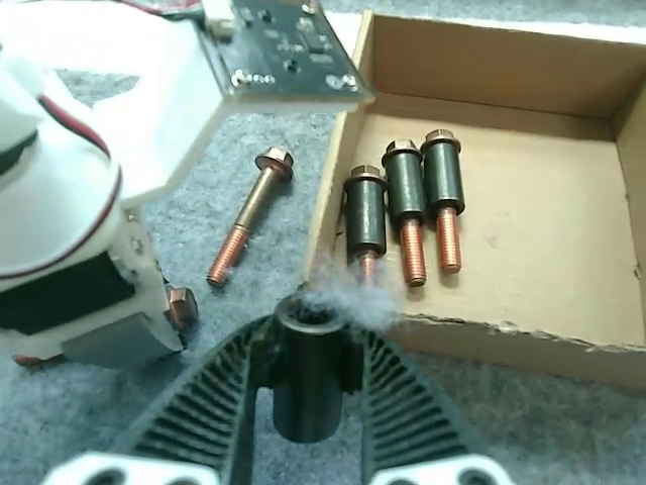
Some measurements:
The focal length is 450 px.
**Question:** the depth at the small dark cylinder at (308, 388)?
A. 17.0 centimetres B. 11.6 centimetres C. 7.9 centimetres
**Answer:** B

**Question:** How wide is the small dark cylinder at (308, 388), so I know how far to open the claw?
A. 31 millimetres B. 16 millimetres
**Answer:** B

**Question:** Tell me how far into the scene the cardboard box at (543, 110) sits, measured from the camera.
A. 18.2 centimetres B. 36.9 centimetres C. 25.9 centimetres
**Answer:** C

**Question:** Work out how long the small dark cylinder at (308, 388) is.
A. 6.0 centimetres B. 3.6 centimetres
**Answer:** B

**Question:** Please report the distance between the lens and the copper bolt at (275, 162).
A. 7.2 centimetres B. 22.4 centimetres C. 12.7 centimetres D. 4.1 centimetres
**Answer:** B

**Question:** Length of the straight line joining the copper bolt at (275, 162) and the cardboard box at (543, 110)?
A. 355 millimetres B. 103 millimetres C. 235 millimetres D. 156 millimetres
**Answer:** D

